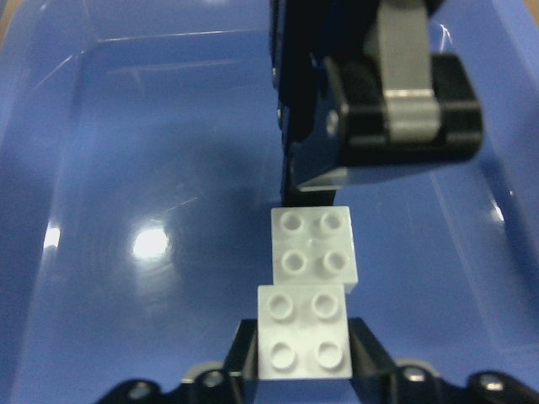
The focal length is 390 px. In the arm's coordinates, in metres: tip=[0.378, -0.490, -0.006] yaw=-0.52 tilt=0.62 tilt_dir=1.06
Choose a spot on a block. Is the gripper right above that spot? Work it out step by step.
Block: at (304, 344)
Going straight down, the gripper lands at: (300, 342)
Gap right in the image ≈ -0.001 m
Gap up in the image ≈ -0.005 m
Image right, in the arm's axes = (cos(yaw), sin(yaw)) = (cos(-0.52), sin(-0.52)) = (0.868, -0.497)
Image up, in the arm's axes = (-sin(yaw), cos(yaw)) = (0.497, 0.868)
Move = gap right × image right + gap up × image up = -0.001 × (0.868, -0.497) + (-0.005) × (0.497, 0.868) = (-0.003, -0.004) m
Goal = tip + move = (0.378, -0.490) + (-0.003, -0.004) = (0.375, -0.494) m
Length of the move = √((-0.003)² + (-0.004)²) = 0.005 m
Lined up (within 0.02 m)? 0.005 < 0.02, so yes
